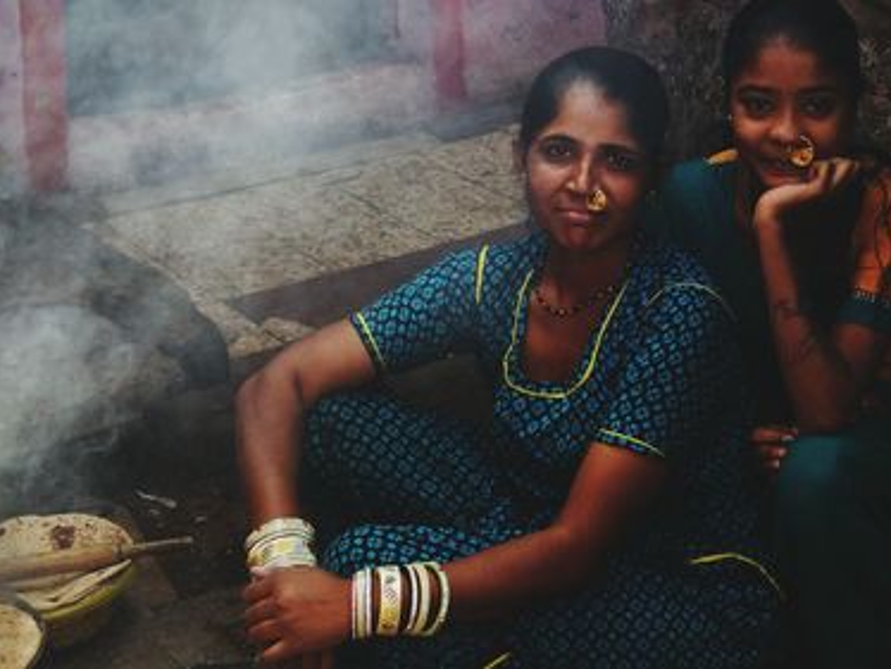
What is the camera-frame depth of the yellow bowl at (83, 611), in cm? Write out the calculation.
Opposite edges: (45, 623), (136, 568)
Physical span across the line of sight: about 27.5 cm
Span in the image = sqrt((136 - 45)^2 + (623 - 568)^2) = 106 px
Focal length: about 1420 px
Distance from the camera = focal length * physical span / span in the image = 1420 * 27.5 / 106 = 368.4 cm
